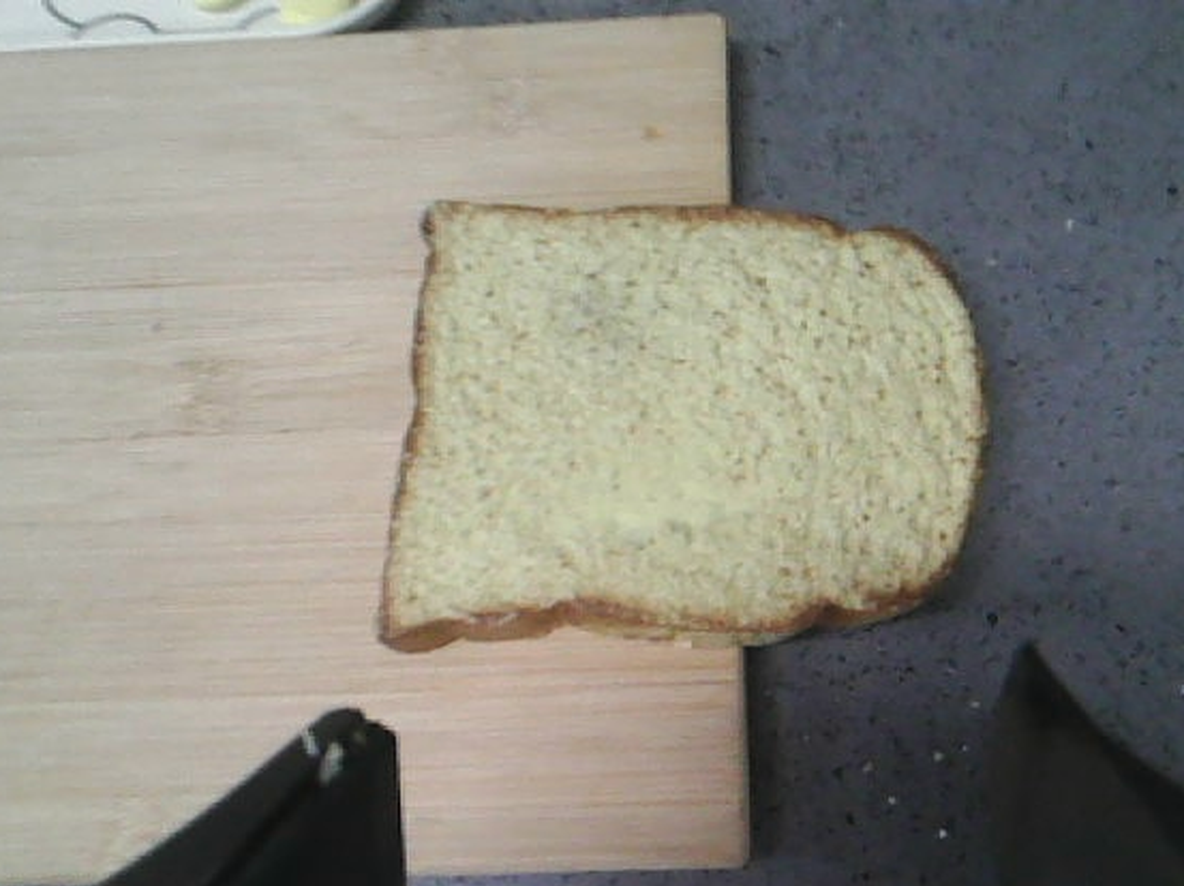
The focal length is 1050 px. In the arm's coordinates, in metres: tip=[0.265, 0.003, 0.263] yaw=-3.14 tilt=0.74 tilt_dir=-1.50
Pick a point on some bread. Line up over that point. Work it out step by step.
Bread: at (701, 418)
Where the gripper would land: (731, 846)
Error right in the picture ≈ -0.003 m
Error up in the picture ≈ 0.097 m
Picture right, in the arm's axes = (cos(yaw), sin(yaw)) = (cos(-3.14), sin(-3.14)) = (-1.000, -0.002)
Picture up, in the arm's axes = (-sin(yaw), cos(yaw)) = (0.002, -1.000)
Move = error right · picture right + error up · picture up = -0.003 · (-1.000, -0.002) + 0.097 · (0.002, -1.000) = (0.003, -0.097) m
Target = tip + move = (0.265, 0.003) + (0.003, -0.097) = (0.268, -0.094) m
Distance to move = √(0.003² + (-0.097)²) = 0.097 m
Lined up to begin with (within 0.02 m)? 0.097 ≥ 0.02, so no
